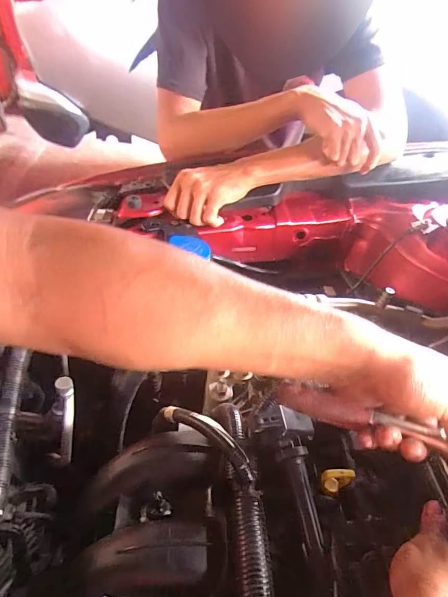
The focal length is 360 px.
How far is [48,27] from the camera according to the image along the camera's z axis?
1280 millimetres

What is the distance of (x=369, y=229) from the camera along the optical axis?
0.652 metres

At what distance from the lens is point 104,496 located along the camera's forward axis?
34.8 cm

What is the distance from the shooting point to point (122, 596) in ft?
0.937

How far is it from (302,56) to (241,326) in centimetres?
94.4

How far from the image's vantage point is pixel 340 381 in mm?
263

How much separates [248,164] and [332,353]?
0.422m

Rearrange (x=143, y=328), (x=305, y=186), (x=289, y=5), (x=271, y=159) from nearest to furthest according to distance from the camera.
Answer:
(x=143, y=328), (x=271, y=159), (x=305, y=186), (x=289, y=5)

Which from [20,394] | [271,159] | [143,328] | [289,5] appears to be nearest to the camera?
[143,328]

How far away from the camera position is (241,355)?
24.8 centimetres

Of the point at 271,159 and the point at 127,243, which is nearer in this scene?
the point at 127,243

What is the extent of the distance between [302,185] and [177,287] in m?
0.513

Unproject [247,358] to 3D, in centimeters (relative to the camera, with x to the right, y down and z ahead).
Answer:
(1.7, 4.4, 25.0)

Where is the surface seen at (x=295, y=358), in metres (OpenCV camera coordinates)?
(0.052, 0.044, 0.253)

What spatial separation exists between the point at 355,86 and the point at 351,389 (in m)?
0.609

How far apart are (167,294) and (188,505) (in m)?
0.239

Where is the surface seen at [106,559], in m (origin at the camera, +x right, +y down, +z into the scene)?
(-0.102, 0.226, 0.290)

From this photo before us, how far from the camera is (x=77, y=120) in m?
1.412

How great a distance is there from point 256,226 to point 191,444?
38.5 centimetres

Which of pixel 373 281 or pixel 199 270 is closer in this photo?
pixel 199 270

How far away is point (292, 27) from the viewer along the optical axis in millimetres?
856

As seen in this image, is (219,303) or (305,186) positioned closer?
(219,303)

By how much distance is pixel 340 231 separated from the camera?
65.8cm
